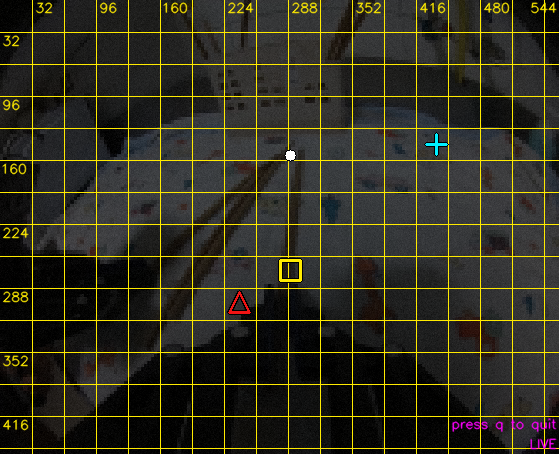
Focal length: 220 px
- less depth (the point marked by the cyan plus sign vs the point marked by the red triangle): the point marked by the red triangle
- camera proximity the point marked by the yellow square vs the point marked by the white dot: the point marked by the yellow square
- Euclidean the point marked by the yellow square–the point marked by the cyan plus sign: 28.3 cm
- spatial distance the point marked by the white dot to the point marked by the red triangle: 18.3 cm
